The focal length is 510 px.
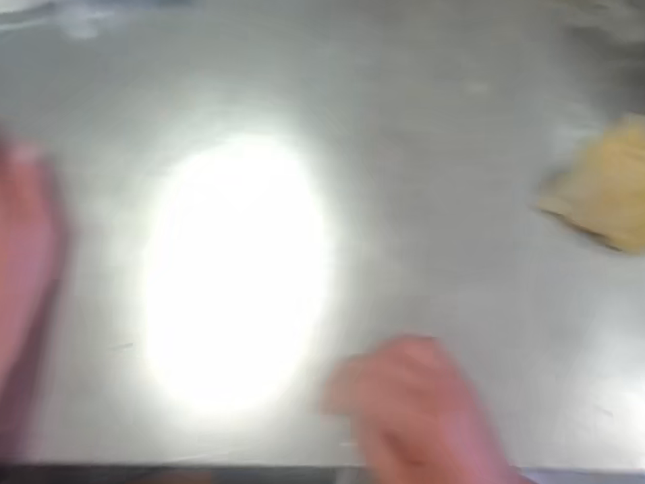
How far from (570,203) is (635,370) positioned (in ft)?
0.431

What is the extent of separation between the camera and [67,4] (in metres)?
0.443

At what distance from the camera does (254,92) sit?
456 mm

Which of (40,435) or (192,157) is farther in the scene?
(192,157)

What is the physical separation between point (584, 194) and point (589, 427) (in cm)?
17.1

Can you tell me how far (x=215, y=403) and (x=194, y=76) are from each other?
0.273 metres

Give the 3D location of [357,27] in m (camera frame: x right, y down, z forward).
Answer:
(0.032, -0.194, 0.448)

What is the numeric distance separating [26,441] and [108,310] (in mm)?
97

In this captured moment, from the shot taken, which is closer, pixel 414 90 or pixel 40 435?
pixel 40 435

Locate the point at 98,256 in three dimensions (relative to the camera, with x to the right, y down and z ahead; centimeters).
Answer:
(-17.4, 0.9, 42.7)

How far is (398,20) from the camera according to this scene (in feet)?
1.442

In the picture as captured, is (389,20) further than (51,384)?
Yes

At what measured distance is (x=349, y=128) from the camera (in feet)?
1.520

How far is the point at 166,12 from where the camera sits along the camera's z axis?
438 mm

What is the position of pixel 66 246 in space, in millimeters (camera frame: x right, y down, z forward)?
(-194, 2, 416)

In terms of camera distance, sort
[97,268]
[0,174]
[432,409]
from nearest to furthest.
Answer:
[432,409] → [0,174] → [97,268]

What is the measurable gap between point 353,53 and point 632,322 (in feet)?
1.047

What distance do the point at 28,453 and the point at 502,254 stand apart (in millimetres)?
370

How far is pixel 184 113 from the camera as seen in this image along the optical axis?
0.446 metres

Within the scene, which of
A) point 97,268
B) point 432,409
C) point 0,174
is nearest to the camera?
point 432,409

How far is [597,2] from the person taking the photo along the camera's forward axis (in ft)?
1.401

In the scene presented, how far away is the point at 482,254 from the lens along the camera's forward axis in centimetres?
42.6

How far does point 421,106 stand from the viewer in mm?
446
